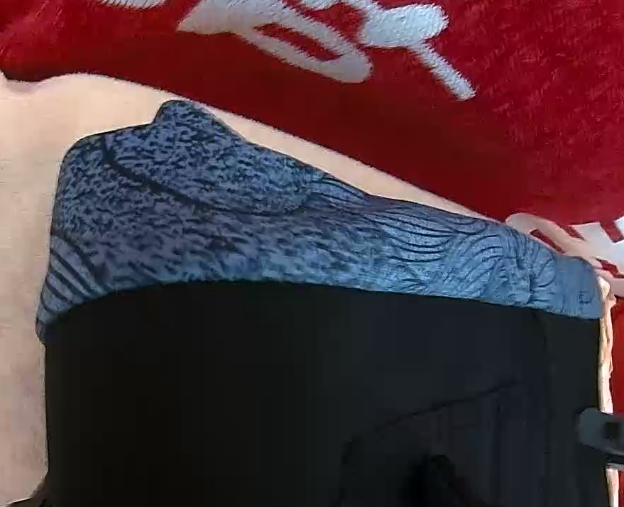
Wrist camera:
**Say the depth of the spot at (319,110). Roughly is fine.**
About 6 inches.

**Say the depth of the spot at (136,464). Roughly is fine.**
About 2 inches.

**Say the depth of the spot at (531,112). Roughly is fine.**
About 6 inches.

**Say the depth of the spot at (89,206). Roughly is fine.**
About 3 inches.

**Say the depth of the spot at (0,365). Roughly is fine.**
About 4 inches.

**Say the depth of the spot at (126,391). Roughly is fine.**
About 2 inches.

